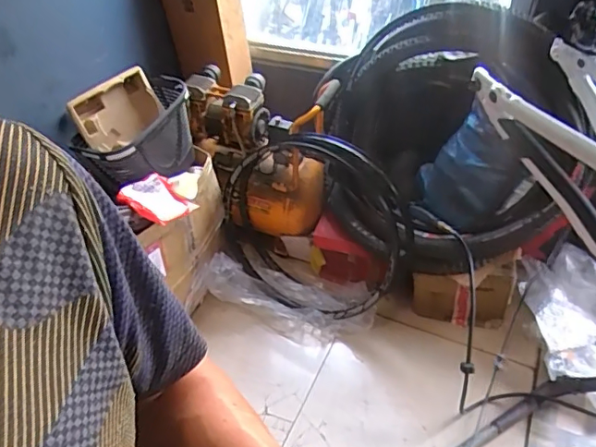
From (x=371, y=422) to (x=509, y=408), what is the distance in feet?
1.25

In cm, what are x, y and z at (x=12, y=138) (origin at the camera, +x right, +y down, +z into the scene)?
(-13.3, -4.0, 24.6)

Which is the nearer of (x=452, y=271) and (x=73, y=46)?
(x=73, y=46)

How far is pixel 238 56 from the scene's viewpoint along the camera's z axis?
1753mm

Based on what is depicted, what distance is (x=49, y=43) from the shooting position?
4.314 feet

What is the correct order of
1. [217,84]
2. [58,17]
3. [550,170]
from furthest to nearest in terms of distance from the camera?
[217,84] > [58,17] > [550,170]

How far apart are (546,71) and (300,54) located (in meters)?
0.85

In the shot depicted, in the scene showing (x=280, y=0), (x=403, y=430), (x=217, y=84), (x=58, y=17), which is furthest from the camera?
(x=280, y=0)

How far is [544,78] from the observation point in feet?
4.30

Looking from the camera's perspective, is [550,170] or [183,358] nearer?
[183,358]

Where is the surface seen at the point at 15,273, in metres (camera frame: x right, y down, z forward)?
(-0.120, 0.021, 0.224)

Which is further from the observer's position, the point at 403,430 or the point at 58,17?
the point at 403,430

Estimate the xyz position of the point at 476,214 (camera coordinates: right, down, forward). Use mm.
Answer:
(510, -25, 1511)

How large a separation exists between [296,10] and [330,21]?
384 mm

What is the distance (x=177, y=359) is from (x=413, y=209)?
4.246 feet

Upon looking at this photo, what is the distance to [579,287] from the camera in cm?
163.1

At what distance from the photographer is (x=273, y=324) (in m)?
1.69

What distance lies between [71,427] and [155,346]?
0.436 feet

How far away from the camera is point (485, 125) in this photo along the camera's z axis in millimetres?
1479

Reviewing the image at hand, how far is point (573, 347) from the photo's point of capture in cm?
150.9

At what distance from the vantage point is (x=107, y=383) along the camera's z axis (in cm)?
25.4

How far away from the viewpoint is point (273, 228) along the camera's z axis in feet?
5.83

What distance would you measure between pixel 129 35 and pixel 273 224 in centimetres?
72.2
